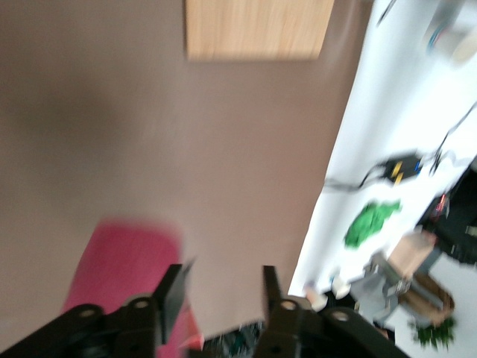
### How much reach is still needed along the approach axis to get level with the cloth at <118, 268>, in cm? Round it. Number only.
9

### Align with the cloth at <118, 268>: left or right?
left

